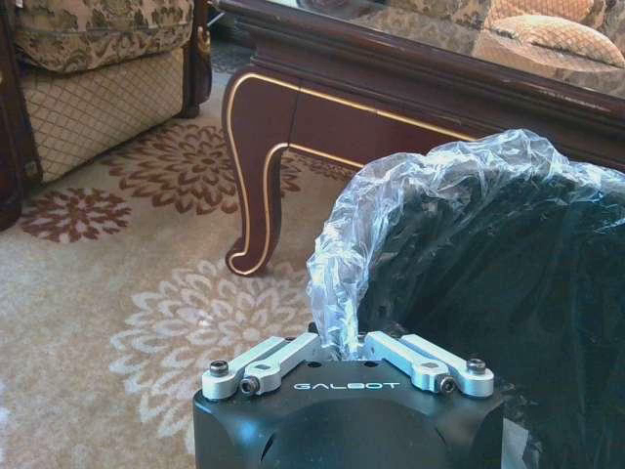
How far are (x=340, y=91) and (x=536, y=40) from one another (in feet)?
4.290

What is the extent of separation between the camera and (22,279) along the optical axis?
694 mm

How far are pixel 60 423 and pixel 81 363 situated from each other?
95 mm

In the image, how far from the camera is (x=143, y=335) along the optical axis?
2.155 ft

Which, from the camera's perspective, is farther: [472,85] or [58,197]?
[58,197]

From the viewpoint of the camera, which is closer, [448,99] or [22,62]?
[448,99]

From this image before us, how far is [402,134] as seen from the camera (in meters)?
0.587

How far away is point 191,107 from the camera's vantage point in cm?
140.0

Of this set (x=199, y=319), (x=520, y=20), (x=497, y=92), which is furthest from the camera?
(x=520, y=20)

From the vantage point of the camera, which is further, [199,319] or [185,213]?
[185,213]

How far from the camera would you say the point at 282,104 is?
1.992 ft

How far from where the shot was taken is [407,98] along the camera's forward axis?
555mm

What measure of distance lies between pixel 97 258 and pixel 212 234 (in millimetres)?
250

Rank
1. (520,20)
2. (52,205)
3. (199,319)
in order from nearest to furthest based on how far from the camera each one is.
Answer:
1. (199,319)
2. (52,205)
3. (520,20)

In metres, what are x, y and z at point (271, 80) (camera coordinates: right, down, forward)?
(-0.066, -0.244, 0.591)

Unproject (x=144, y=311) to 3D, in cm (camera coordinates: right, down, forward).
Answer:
(-31.0, 13.1, 69.7)

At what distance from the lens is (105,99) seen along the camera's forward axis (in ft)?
3.119

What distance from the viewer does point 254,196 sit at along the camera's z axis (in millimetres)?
716

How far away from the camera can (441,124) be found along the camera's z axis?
0.566 metres

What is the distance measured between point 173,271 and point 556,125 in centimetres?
71.6

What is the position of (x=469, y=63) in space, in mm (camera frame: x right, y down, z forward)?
(199, -225, 491)

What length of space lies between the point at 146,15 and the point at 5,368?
0.793 m

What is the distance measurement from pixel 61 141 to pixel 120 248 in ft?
0.955
